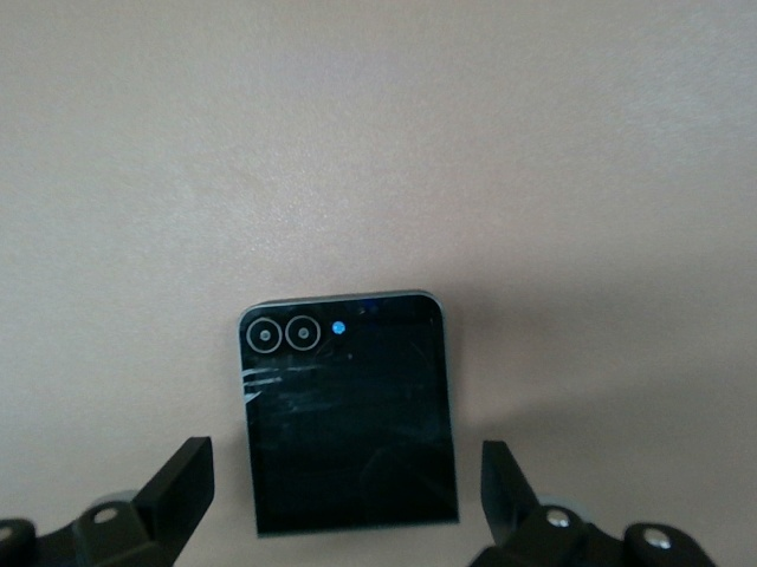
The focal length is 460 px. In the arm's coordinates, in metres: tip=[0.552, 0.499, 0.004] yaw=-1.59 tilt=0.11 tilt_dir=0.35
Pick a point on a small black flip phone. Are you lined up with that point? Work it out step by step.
Small black flip phone: pixel (349, 414)
Spot straight below the gripper: (351, 451)
Gap right in the picture ≈ 0.000 m
Gap up in the picture ≈ 0.015 m
Picture right, in the arm's axes = (cos(yaw), sin(yaw)) = (cos(-1.59), sin(-1.59)) = (-0.019, -1.000)
Picture up, in the arm's axes = (-sin(yaw), cos(yaw)) = (1.000, -0.019)
Move = gap right * picture right + gap up * picture up = 0.000 * (-0.019, -1.000) + 0.015 * (1.000, -0.019) = (0.015, 0.000) m
Goal = tip + move = (0.552, 0.499) + (0.015, 0.000) = (0.567, 0.499) m
Length of the move = sqrt(0.015^2 + 0.000^2) = 0.015 m
Lined up (within 0.02 m)? 0.015 < 0.02, so yes
